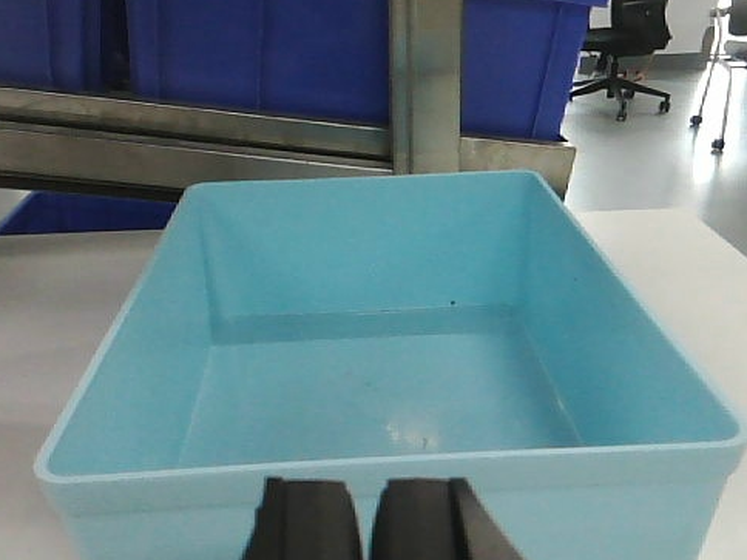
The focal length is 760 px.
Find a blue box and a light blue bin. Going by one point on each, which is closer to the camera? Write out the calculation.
Blue box: at (17, 33), depth ≈ 67.4 cm
Light blue bin: at (365, 333), depth ≈ 54.2 cm
Comparison: 54.2 < 67.4
Answer: light blue bin
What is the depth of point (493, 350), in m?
0.515
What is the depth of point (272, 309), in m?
0.568
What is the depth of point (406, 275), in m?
0.559
